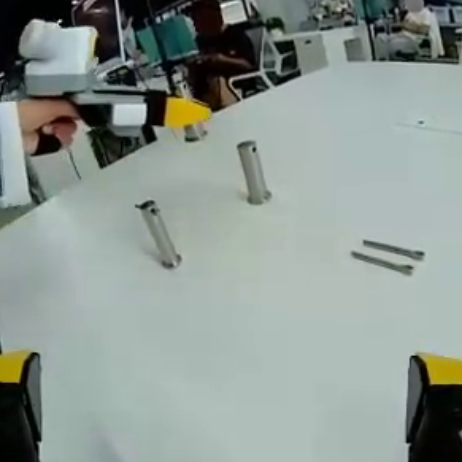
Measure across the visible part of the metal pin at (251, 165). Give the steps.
Physical size ≈ 6.6 cm
Edges: (247, 142), (260, 203)
Size in the image = √((260 - 247)² + (203 - 142)²) = 62 px
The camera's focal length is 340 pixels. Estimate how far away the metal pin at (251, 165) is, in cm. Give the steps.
Depth = focal length × physical size / size in the image = 340 × 6.6 / 62 = 36.2 cm
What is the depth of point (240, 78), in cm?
226.8
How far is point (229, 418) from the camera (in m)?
0.160
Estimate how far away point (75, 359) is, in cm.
22.6
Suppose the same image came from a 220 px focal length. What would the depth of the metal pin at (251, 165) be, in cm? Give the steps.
Depth = focal length × physical size / size in the image = 220 × 6.6 / 62 = 23.4 cm
